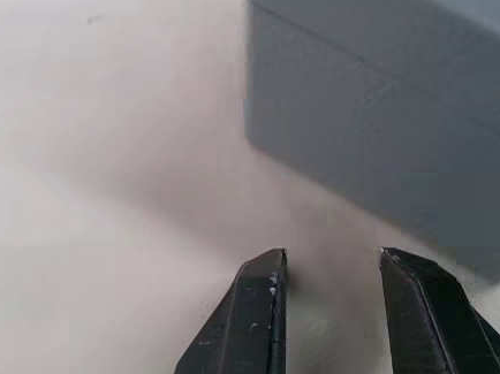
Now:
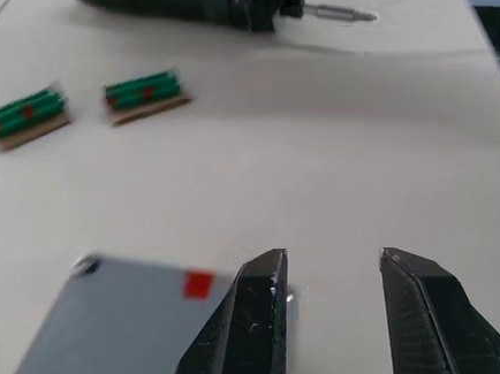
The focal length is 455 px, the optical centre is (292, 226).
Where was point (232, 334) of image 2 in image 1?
on the gripper
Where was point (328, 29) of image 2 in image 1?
out of view
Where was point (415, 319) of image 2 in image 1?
on the gripper
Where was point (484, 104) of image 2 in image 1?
out of view
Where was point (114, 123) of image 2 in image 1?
out of view
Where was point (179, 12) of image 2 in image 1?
out of view
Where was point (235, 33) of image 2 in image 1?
out of view
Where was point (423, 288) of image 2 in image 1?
on the gripper
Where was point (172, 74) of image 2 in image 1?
out of view
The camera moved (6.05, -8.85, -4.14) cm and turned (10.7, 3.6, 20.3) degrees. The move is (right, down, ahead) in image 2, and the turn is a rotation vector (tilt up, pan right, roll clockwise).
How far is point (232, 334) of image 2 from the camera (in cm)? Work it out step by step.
In image 1: it moves with the camera, so can't triangulate
Estimated depth ≈ 6.7 cm
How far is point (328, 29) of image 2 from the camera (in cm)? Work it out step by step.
In image 1: out of view, so can't triangulate
Estimated depth ≈ 35.3 cm
